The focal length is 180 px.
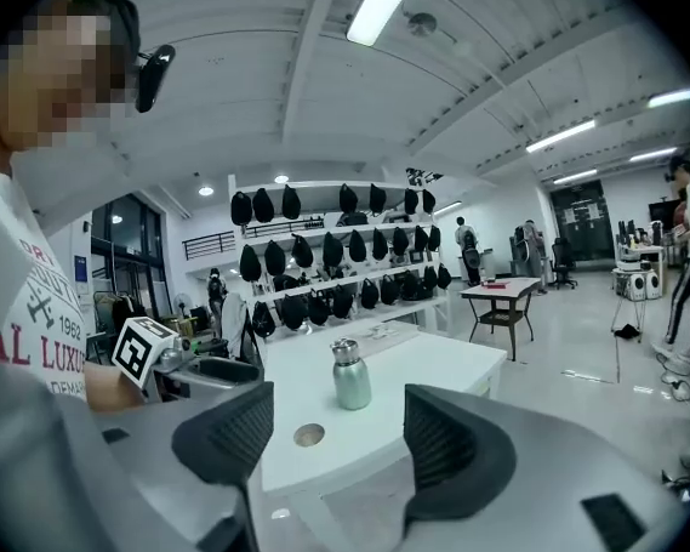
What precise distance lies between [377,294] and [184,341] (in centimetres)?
138.3

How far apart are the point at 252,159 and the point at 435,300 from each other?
8.566 feet

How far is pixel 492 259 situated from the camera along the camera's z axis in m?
4.154

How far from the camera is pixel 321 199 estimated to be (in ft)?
5.700

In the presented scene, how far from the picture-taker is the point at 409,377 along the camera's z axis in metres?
0.395

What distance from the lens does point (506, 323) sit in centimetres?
139.1

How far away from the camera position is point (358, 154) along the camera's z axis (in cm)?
232.9

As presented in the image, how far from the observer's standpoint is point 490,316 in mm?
1672

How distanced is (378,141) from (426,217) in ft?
4.716

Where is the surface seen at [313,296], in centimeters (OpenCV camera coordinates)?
(-23.1, 15.0, 132.3)

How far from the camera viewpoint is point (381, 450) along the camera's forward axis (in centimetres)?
21.1

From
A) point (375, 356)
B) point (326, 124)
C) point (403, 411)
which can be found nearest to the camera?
point (403, 411)

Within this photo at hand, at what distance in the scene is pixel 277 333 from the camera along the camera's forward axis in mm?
1463

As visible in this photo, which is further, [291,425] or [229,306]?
[229,306]

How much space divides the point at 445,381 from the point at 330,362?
1.195 feet

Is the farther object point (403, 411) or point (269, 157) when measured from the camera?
point (269, 157)

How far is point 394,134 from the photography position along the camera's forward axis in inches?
90.25

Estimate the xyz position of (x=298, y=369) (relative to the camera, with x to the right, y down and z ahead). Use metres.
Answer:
(-0.153, 0.310, 0.554)

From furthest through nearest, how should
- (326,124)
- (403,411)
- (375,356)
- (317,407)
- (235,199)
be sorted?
(326,124)
(235,199)
(375,356)
(317,407)
(403,411)

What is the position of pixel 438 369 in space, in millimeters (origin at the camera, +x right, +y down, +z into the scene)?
(237, 229, 400)

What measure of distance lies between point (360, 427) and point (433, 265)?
1887mm

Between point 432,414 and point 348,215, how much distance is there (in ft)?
6.022

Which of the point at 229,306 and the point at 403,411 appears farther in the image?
the point at 229,306
